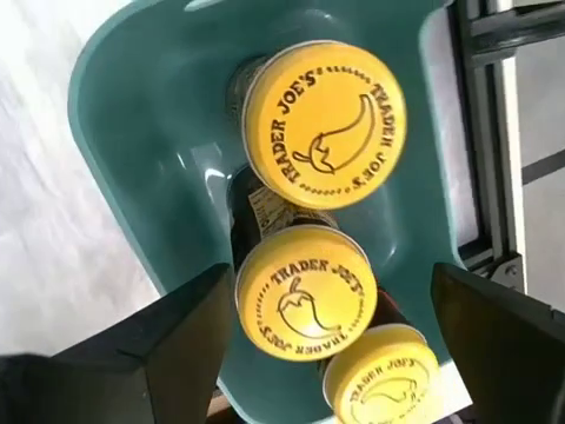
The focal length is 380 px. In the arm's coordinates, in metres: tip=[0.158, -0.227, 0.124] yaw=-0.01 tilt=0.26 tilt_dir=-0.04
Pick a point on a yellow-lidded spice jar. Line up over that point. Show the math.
Yellow-lidded spice jar: pixel (305, 277)
Where the gripper would land: (319, 255)
Error right in the image ≈ -0.005 m
Error up in the image ≈ -0.007 m
Image right, in the arm's axes = (cos(yaw), sin(yaw)) = (cos(-0.01), sin(-0.01)) = (1.000, -0.010)
Image up, in the arm's axes = (-sin(yaw), cos(yaw)) = (0.010, 1.000)
Move = error right * image right + error up * image up = -0.005 * (1.000, -0.010) + (-0.007) * (0.010, 1.000) = (-0.005, -0.007) m
Goal = tip + move = (0.158, -0.227) + (-0.005, -0.007) = (0.153, -0.234) m
Distance to move = sqrt((-0.005)^2 + (-0.007)^2) = 0.009 m
Lined up to begin with (within 0.02 m)? 0.009 < 0.02, so yes
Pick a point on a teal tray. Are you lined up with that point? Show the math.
Teal tray: pixel (155, 130)
Where the gripper would land: (319, 255)
Error right in the image ≈ -0.054 m
Error up in the image ≈ 0.025 m
Image right, in the arm's axes = (cos(yaw), sin(yaw)) = (cos(-0.01), sin(-0.01)) = (1.000, -0.010)
Image up, in the arm's axes = (-sin(yaw), cos(yaw)) = (0.010, 1.000)
Move = error right * image right + error up * image up = -0.054 * (1.000, -0.010) + 0.025 * (0.010, 1.000) = (-0.054, 0.026) m
Goal = tip + move = (0.158, -0.227) + (-0.054, 0.026) = (0.104, -0.201) m
Distance to move = sqrt((-0.054)^2 + 0.026^2) = 0.060 m
Lined up (within 0.02 m)? 0.060 >= 0.02, so no
